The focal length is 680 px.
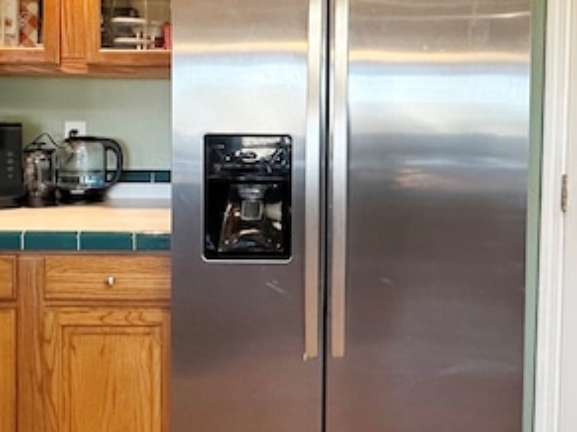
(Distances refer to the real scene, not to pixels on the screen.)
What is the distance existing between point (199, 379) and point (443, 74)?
3.38 ft

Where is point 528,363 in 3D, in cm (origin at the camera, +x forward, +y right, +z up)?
(189, 67, -41)

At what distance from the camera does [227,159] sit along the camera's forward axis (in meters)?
1.79

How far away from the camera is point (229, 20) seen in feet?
5.63

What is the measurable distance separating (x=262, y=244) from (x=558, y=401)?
907 millimetres

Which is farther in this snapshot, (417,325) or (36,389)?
(36,389)

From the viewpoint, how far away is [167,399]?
215 centimetres

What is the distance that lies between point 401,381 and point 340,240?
0.42m

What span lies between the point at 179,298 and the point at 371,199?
0.57 m

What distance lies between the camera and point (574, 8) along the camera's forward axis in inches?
65.1

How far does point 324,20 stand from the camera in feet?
5.54

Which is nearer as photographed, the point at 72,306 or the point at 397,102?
the point at 397,102

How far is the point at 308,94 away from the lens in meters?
1.71

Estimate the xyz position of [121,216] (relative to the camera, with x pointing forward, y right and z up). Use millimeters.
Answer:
(2341, -537, 7)

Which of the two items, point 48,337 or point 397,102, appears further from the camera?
point 48,337

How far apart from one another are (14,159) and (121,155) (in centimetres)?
36

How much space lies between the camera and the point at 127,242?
6.80ft

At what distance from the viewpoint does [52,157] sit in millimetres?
2647

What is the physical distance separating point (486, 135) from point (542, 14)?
15.2 inches

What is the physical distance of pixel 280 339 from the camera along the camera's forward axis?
1.86 metres

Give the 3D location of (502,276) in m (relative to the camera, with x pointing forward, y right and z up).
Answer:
(1.77, 0.57, -0.16)
